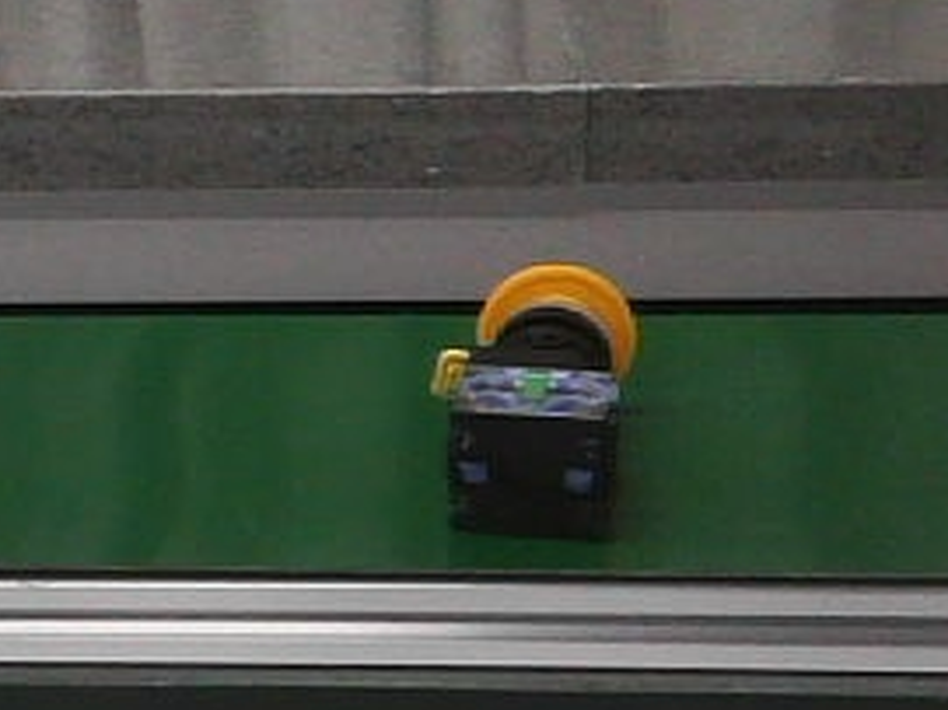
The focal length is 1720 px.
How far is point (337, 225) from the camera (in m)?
0.69
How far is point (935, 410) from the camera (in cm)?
42.6
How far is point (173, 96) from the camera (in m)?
0.65
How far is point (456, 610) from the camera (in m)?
0.36
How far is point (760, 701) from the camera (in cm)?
42.9
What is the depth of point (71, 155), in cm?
65.9
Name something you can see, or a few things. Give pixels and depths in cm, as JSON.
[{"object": "green belt conveyor", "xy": [155, 491], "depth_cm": 39.1}]
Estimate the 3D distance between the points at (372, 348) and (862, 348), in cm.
13.1
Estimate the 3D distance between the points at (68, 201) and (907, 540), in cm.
41.3
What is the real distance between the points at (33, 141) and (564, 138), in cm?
20.2
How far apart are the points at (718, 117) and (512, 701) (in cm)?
30.0
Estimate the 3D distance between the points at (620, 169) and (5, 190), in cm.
24.0
